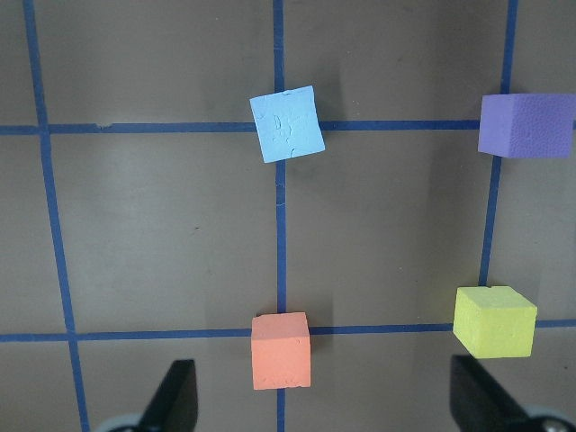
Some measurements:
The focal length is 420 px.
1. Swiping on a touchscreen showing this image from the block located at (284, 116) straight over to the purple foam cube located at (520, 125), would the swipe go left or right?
Right
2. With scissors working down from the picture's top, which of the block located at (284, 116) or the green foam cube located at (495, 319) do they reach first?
The block
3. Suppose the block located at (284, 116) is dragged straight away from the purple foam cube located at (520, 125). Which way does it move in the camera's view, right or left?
Left
